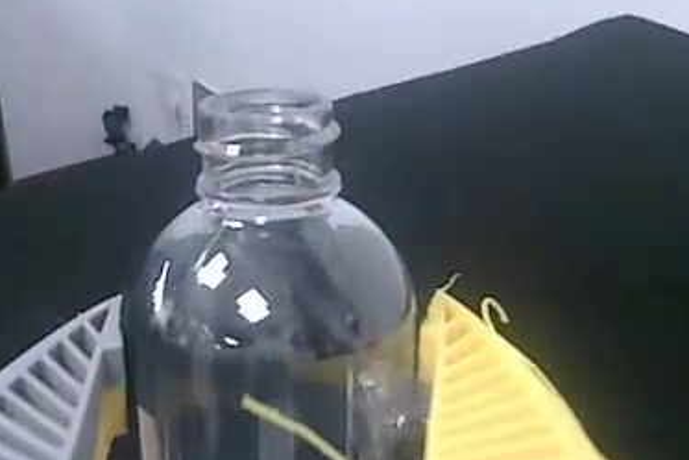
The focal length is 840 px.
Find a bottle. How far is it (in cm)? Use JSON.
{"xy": [270, 296], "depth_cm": 11.2}
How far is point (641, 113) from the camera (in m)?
0.635
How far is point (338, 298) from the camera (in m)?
0.113
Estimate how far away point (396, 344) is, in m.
0.116
